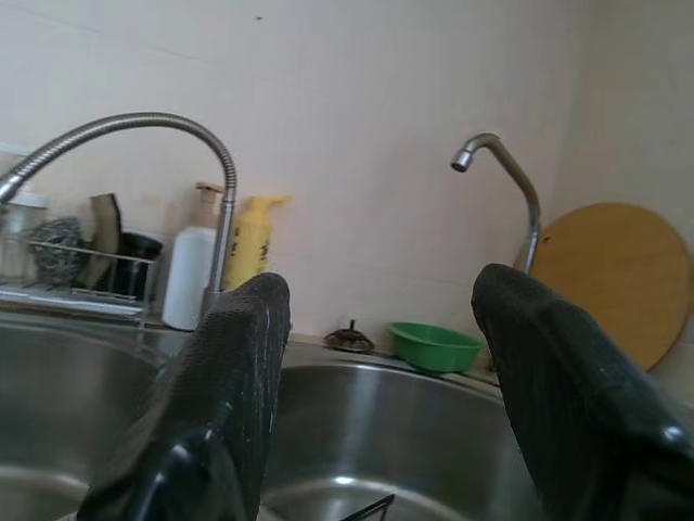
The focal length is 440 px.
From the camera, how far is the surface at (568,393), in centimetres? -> Depth: 6.2 cm.
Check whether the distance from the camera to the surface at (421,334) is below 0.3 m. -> No.
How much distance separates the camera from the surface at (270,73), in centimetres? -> It's roughly 63.5 cm from the lens.
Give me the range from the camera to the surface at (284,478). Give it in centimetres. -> 47.3 cm from the camera.
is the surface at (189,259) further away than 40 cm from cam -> Yes.
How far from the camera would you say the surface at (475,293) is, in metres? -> The surface at (475,293) sits about 0.104 m away.
